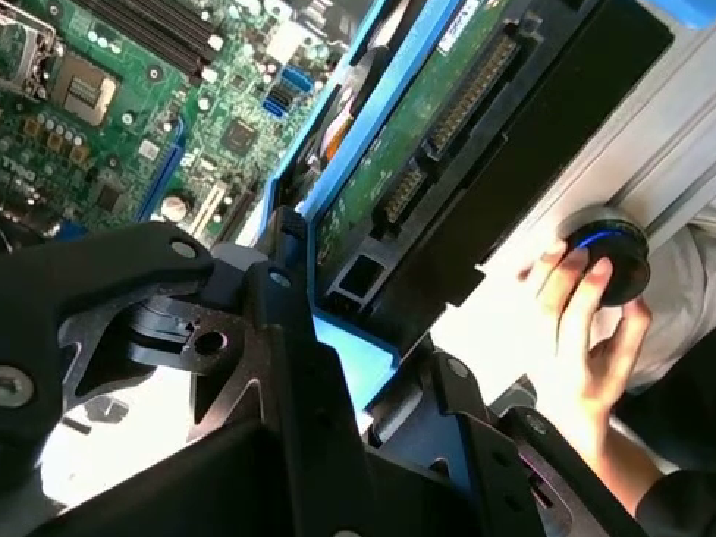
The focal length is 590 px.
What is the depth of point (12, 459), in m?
0.064
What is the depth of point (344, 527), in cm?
6.8
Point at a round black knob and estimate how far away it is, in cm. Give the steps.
Location: (602, 231)
Edges: (588, 210), (639, 296)
Size in pixels = √((639 - 588)² + (296 - 210)²) = 100 px
Real size ≈ 7.3 cm
Depth = focal length × real size / size in pixels = 590 × 7.3 / 100 = 43.1 cm
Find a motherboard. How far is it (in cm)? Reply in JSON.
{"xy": [122, 93], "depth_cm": 40.6}
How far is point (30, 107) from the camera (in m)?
0.416
